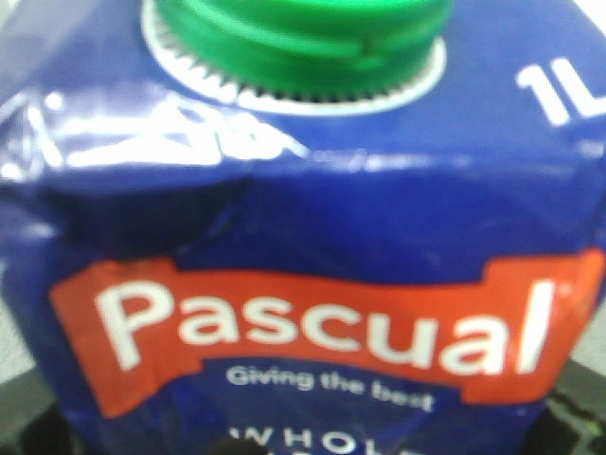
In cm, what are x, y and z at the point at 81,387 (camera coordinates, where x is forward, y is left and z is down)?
(6.4, 3.0, 2.5)

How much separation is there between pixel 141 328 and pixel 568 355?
2.29 inches

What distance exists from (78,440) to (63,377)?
0.058 ft

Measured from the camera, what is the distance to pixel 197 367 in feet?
0.203

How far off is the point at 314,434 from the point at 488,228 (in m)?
0.045

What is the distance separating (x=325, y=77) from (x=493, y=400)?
49 millimetres

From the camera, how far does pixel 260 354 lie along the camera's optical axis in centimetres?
5.9

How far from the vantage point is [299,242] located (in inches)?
1.91

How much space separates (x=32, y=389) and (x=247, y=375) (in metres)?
0.031

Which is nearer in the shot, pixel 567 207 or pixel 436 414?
pixel 567 207

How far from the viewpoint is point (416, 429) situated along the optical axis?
7.1 centimetres

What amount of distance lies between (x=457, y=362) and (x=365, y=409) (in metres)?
0.017

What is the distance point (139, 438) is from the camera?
7.3 cm

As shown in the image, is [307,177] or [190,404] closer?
[307,177]

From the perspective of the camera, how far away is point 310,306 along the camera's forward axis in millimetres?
54

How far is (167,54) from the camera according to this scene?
0.168 ft

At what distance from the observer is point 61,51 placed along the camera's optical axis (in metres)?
0.052

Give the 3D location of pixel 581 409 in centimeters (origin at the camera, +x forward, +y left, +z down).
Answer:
(6.6, -3.9, 2.9)

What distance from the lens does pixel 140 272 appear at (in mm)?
52

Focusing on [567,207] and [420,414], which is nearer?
[567,207]

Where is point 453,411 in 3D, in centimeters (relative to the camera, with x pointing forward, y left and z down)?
(6.7, -2.1, 2.9)
